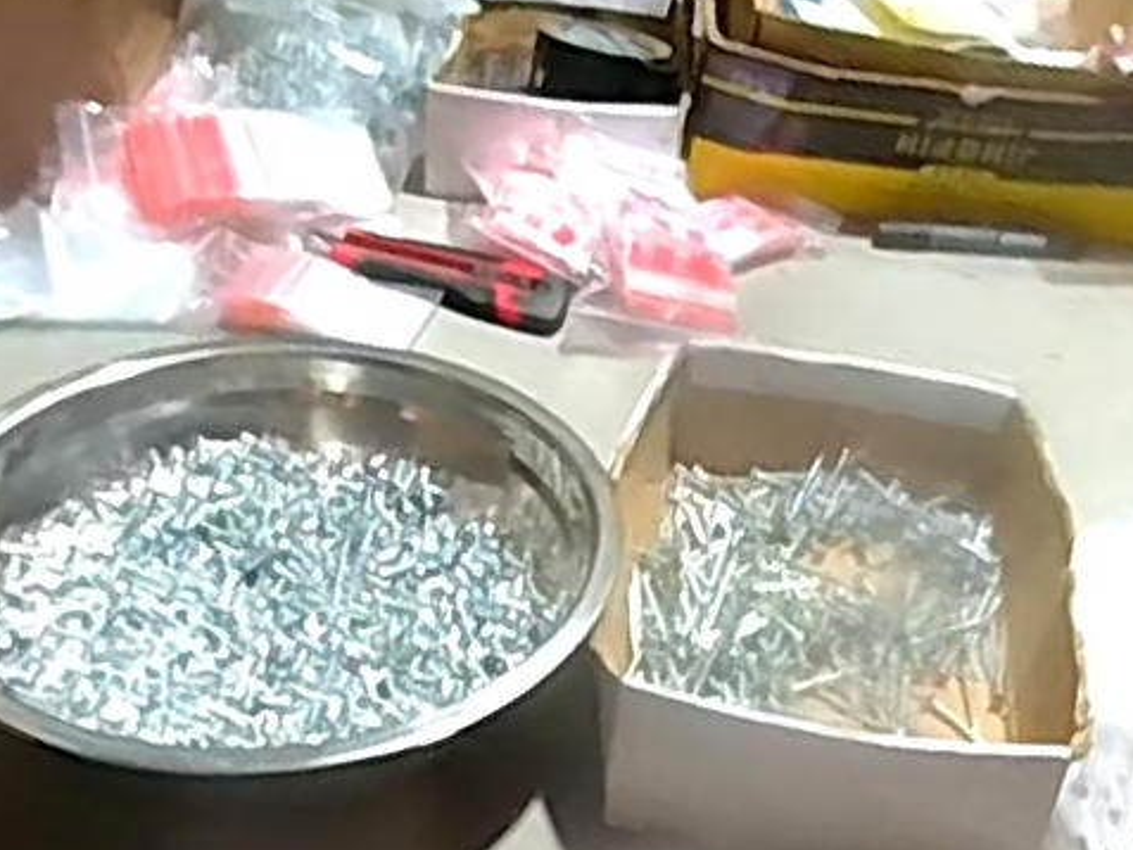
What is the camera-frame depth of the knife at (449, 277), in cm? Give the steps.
Edge pixels: (323, 239), (566, 321)
Physical size across the view ~ 14.3 cm
Apparent size = sqrt((566 - 323)**2 + (321 - 239)**2) = 256 px
Focal length ~ 1510 px
Depth = focal length * physical size / apparent size = 1510 * 14.3 / 256 = 84.3 cm
